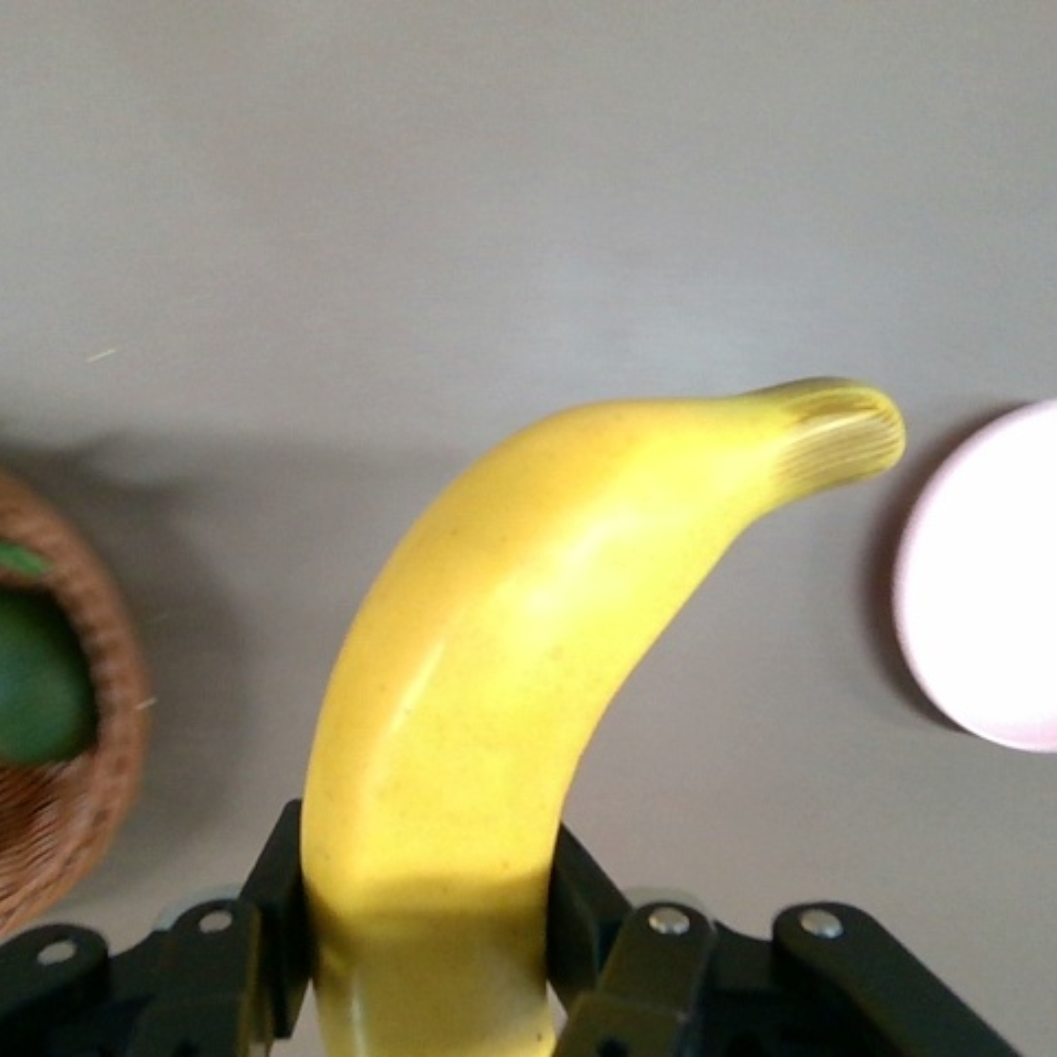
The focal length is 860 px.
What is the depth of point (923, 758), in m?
0.498
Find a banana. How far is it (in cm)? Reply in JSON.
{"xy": [522, 639], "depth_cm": 11.4}
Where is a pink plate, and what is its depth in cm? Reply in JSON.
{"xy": [1047, 578], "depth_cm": 47.9}
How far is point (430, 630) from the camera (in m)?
0.114
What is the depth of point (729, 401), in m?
0.130
